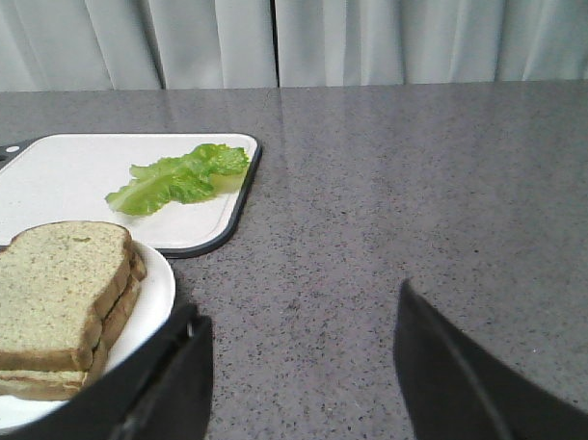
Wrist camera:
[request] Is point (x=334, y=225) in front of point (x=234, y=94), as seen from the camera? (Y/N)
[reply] Y
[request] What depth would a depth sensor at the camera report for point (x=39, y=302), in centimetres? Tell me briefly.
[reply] In camera coordinates, point (x=39, y=302) has a depth of 33 cm.
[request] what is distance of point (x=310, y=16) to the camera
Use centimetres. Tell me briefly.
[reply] The image puts point (x=310, y=16) at a depth of 70 cm.
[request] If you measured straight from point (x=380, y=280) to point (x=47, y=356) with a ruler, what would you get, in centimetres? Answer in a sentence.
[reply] The real-world distance between point (x=380, y=280) and point (x=47, y=356) is approximately 24 cm.
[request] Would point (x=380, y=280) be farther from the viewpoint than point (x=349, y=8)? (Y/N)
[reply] N
